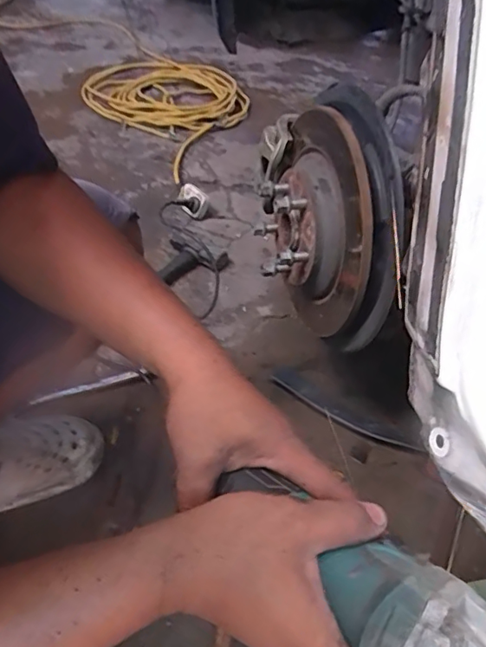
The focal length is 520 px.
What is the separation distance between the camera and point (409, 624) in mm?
256

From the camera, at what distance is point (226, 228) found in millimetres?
1192

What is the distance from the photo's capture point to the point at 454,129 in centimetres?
23.0

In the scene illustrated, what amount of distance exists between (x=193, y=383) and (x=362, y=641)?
184mm

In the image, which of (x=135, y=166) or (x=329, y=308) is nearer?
(x=329, y=308)

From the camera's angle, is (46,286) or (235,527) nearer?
(235,527)

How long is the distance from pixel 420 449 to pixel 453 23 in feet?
2.364

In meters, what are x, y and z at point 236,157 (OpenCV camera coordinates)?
(-0.017, -0.428, 1.371)

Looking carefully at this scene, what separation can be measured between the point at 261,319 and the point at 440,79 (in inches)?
32.20

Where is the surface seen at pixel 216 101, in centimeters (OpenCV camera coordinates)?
(-7.6, -62.9, 151.8)

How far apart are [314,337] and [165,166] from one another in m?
0.616

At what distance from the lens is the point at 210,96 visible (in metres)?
1.538

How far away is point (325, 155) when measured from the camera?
0.634 meters

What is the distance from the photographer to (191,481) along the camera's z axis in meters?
0.338

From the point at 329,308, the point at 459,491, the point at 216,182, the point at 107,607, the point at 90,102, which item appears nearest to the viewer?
the point at 107,607

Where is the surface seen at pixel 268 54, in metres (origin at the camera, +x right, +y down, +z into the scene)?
(0.091, -0.934, 1.864)

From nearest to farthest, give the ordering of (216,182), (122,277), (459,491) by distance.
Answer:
(459,491)
(122,277)
(216,182)

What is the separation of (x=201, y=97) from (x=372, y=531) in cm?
147.7

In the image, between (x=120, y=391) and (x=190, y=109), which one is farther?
(x=190, y=109)

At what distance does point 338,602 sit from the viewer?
288 millimetres

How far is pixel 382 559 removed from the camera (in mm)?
292

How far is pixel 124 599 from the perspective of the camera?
27.3 centimetres

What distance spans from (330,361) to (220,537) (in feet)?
2.343
